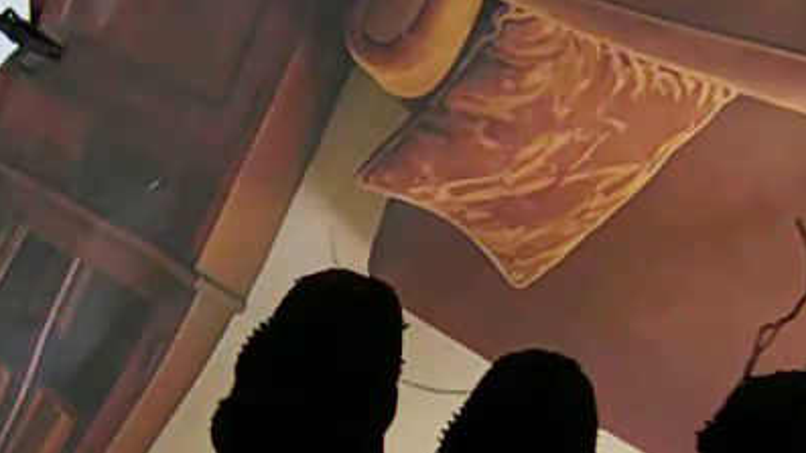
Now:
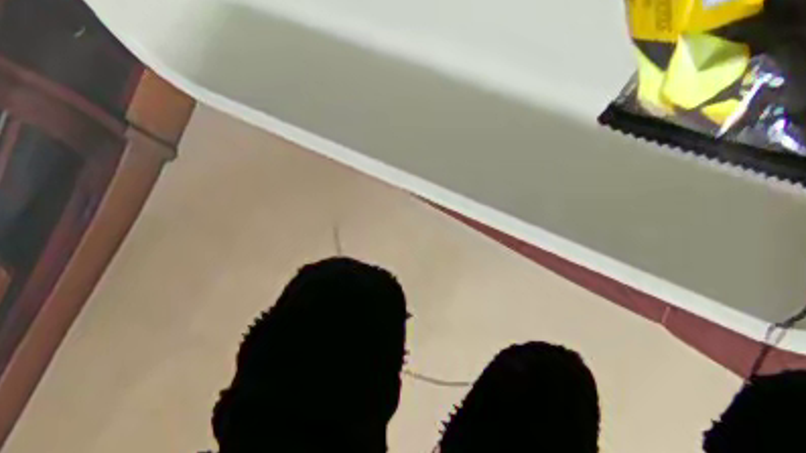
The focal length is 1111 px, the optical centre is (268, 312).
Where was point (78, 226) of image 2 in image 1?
[144, 375]
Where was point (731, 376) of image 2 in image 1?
out of view
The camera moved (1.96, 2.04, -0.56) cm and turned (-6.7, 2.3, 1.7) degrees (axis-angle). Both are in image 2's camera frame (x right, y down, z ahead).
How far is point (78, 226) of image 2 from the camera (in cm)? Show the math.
Same point in image 1: (144, 375)
Lens distortion: small
With the camera's turn undone = (144, 375) rotated by (6.7, -2.3, -1.7) degrees = (99, 249)
Disparity in y = 249 − 226 = 23 px
Pixels from centre = 249 − 312 = -63 px
Depth = (focal length × move down − pixels from centre × move ahead) / disparity = (1111 × 2.04 − (-63) × (-0.56)) / 23 = (2266.44 − 35.28) / 23 = 2231.16 / 23 = 97.0 cm
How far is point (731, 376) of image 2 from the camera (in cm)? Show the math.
Same point in image 1: out of view, so can't triangulate
Estimated depth ≈ 75.9 cm
